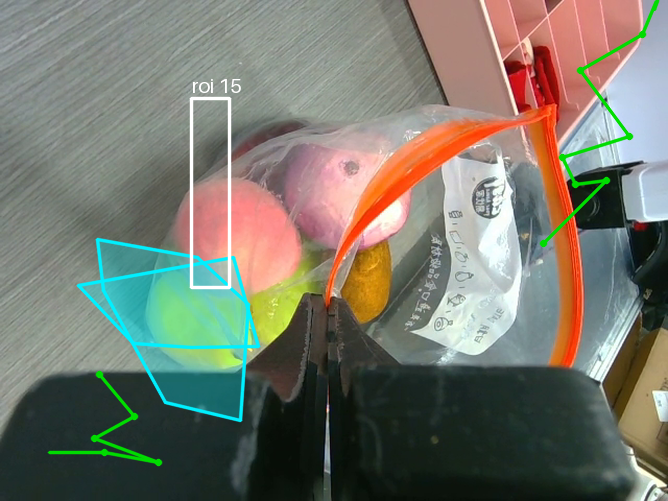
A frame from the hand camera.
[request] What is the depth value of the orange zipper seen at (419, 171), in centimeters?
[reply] 12.8 cm
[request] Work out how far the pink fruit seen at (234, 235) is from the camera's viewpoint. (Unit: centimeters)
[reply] 22.3 cm
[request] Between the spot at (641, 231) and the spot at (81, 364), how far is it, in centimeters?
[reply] 94.9 cm
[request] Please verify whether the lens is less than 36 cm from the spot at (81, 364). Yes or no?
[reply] Yes
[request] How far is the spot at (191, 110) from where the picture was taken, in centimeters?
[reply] 30.0 cm
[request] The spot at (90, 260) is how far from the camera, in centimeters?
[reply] 27.6 cm
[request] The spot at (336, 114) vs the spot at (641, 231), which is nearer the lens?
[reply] The spot at (336, 114)
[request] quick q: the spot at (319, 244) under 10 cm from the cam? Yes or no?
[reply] No
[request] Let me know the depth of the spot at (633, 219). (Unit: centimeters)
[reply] 42.0 cm
